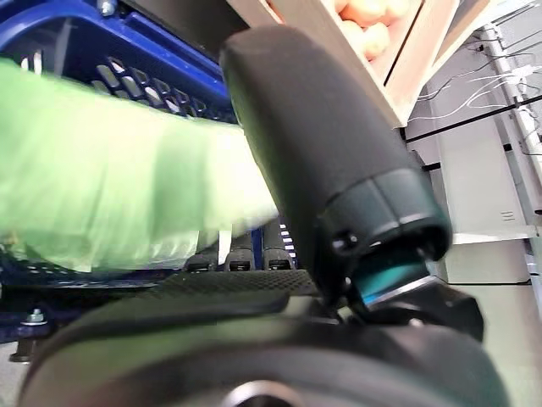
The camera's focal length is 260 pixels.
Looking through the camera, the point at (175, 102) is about 36.5 centimetres away.
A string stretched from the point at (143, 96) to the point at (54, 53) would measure 10.5 centimetres.
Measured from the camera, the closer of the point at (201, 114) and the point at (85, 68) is the point at (85, 68).
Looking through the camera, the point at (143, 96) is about 34.6 centimetres away.
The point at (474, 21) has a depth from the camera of 42.3 centimetres.
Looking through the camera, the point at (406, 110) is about 39.5 centimetres away.
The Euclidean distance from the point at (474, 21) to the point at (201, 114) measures 47.8 centimetres.
